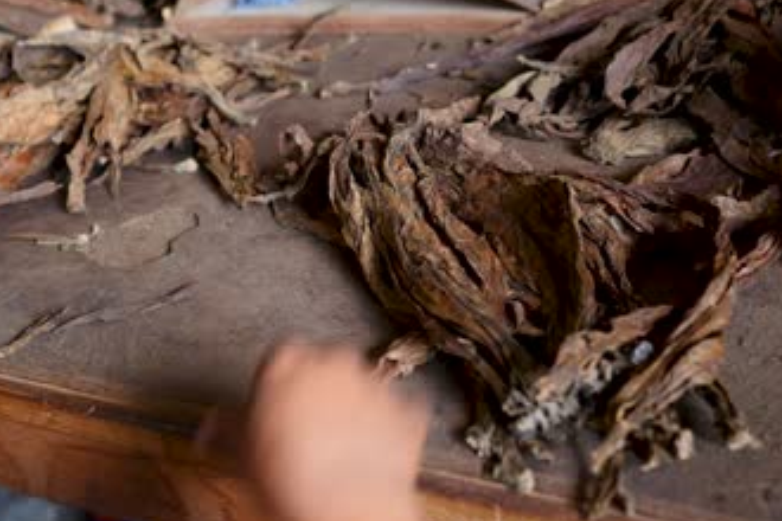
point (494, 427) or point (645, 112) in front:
point (494, 427)
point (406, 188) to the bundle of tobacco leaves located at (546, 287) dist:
15 centimetres
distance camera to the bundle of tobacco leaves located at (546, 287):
116 centimetres
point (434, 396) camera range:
111 centimetres
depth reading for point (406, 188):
126 centimetres
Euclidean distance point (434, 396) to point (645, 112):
33 centimetres
